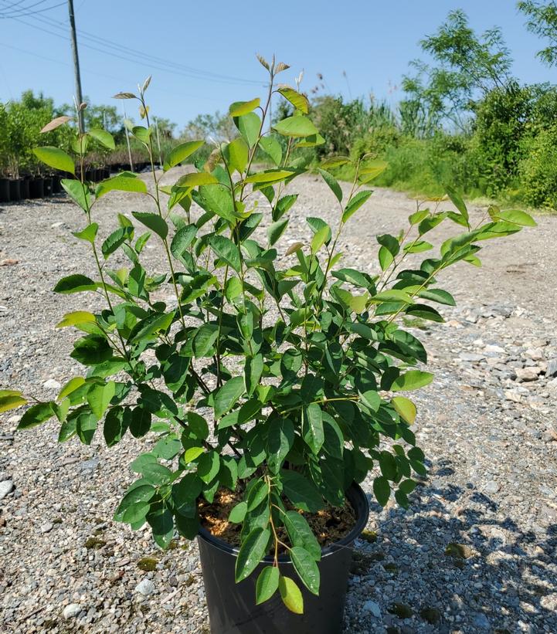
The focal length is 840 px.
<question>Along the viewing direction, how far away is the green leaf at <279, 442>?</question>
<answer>122.8 centimeters</answer>
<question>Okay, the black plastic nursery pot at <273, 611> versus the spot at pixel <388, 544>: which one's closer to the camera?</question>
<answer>the black plastic nursery pot at <273, 611></answer>
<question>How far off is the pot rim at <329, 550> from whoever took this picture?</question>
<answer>137.3 centimeters</answer>
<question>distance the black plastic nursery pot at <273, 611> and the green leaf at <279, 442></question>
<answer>37.0 centimeters</answer>
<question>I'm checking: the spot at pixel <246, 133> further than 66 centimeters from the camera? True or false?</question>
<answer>true</answer>
